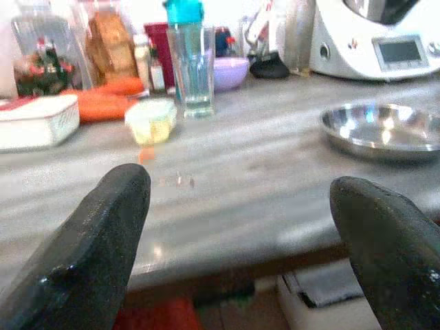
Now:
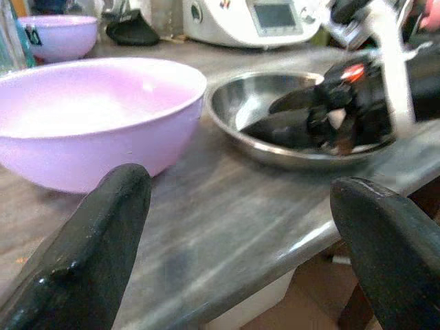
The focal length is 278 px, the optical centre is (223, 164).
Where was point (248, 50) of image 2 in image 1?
[369, 82]
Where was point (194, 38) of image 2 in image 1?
[319, 72]
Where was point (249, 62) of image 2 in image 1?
[370, 92]
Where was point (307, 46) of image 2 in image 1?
[433, 77]
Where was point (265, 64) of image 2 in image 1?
[387, 94]
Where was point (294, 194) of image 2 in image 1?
[411, 183]
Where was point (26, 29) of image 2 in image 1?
hidden
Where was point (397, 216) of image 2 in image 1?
on the gripper
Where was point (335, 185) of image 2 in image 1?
on the gripper
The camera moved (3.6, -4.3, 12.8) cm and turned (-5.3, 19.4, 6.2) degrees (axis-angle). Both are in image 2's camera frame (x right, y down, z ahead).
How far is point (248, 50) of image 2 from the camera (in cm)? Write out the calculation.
In image 1: (369, 82)
Lens distortion: small
Without the rotation = (369, 82) rotated by (5.3, -19.4, -6.2) degrees = (256, 54)
Shift in x = 256 - 248 = 8 px, too small to triangulate
Depth by eye ≈ 56.6 cm
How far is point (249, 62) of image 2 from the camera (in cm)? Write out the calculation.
In image 1: (370, 92)
Lens distortion: small
Without the rotation = (370, 92) rotated by (5.3, -19.4, -6.2) degrees = (258, 63)
Shift in x = 258 - 249 = 9 px, too small to triangulate
Depth by eye ≈ 48.3 cm
